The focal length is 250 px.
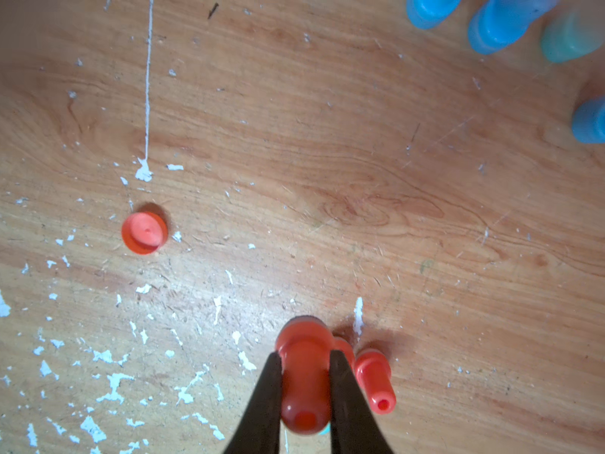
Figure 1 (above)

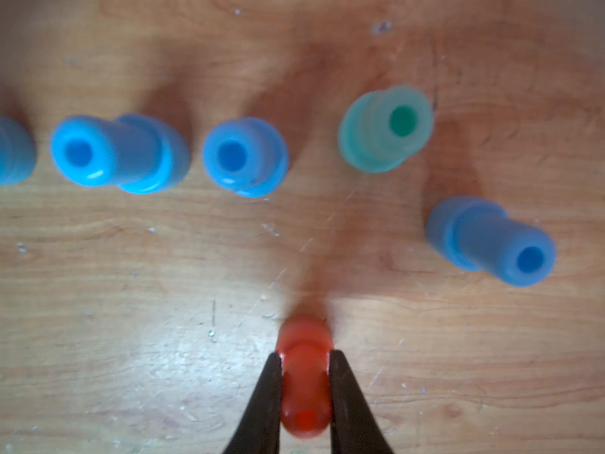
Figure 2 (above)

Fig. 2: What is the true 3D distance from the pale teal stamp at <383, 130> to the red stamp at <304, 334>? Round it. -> ~3 inches.
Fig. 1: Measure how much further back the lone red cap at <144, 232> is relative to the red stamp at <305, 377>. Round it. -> ~3 inches.
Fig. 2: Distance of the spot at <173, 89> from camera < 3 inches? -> No.
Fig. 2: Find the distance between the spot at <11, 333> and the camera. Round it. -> ~5 inches.
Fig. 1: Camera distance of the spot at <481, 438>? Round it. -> ~8 inches.
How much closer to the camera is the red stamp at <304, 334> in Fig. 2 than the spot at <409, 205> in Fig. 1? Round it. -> 3 inches.
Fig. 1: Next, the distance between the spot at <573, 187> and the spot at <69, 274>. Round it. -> ~14 inches.
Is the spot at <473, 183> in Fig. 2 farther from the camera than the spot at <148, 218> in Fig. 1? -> No.
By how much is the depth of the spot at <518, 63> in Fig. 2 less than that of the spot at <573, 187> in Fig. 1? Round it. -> 3 inches.
